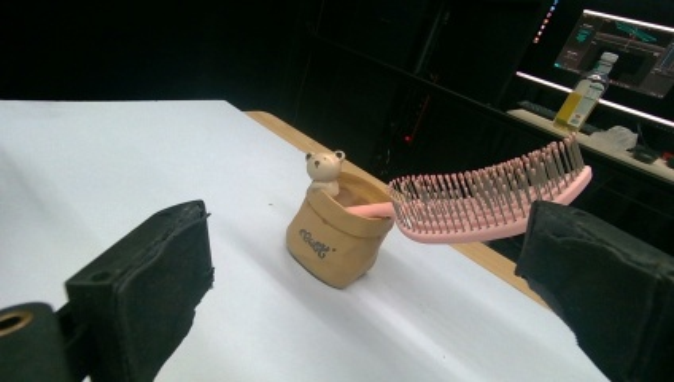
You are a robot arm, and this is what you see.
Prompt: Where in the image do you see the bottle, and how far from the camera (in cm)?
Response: [584, 91], 106.3 centimeters

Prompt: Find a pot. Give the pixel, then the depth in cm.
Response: [339, 239], 27.6 centimeters

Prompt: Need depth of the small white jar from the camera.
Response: I can't tell, because I don't see any small white jar.

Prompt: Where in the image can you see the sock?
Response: I'd need a view that shows the sock, and this one doesn't.

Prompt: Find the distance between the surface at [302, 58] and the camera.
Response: The camera sees the surface at [302, 58] at a depth of 141.5 centimeters.

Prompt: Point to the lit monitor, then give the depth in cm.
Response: [623, 38], 120.2 centimeters

